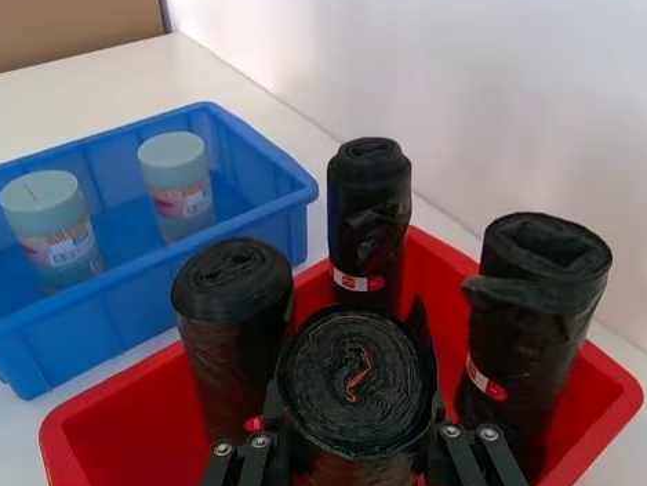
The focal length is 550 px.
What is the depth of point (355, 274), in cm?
28.2
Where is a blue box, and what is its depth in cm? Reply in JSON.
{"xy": [36, 338], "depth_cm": 31.8}
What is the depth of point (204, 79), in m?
0.68
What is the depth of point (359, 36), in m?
0.48
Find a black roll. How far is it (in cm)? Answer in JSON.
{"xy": [233, 300], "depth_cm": 18.6}
